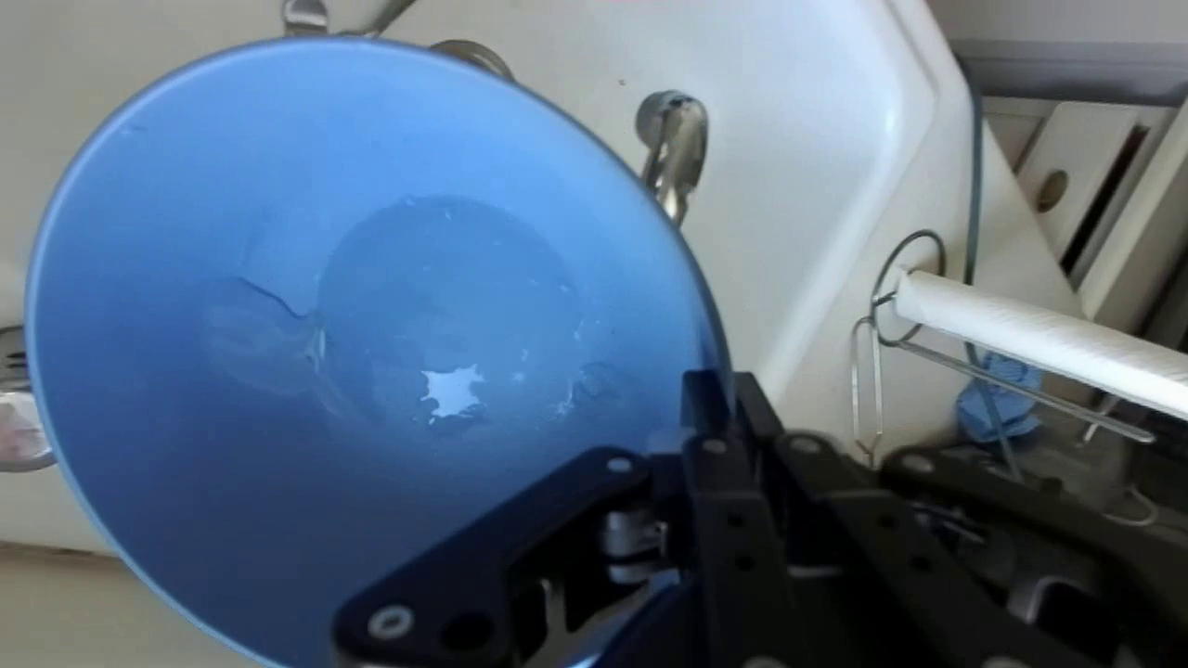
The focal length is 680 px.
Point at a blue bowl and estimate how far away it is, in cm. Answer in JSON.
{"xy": [373, 304], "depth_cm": 21.1}
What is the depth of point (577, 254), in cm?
19.1
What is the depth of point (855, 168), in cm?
64.6
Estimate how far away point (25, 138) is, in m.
0.397
